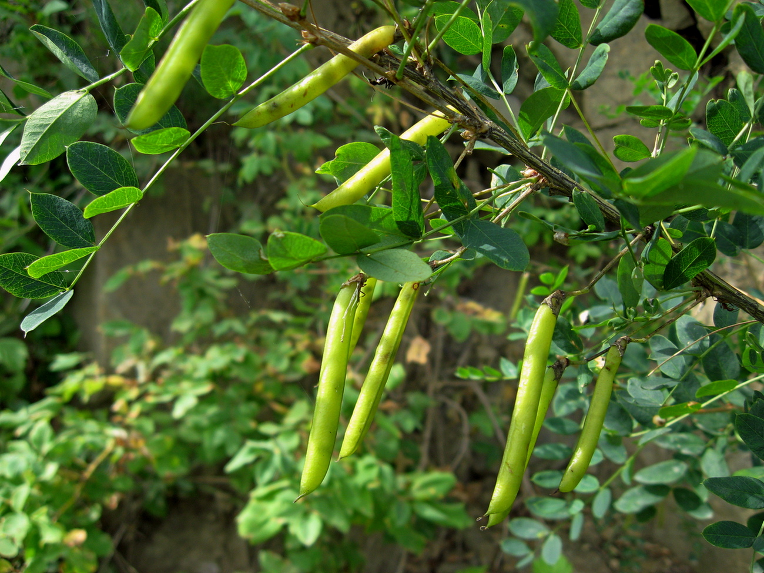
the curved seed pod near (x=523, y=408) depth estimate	5.4 inches
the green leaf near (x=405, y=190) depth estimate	5.1 inches
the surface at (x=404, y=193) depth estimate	5.1 inches
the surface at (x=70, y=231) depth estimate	6.0 inches
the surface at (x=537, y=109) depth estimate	5.9 inches
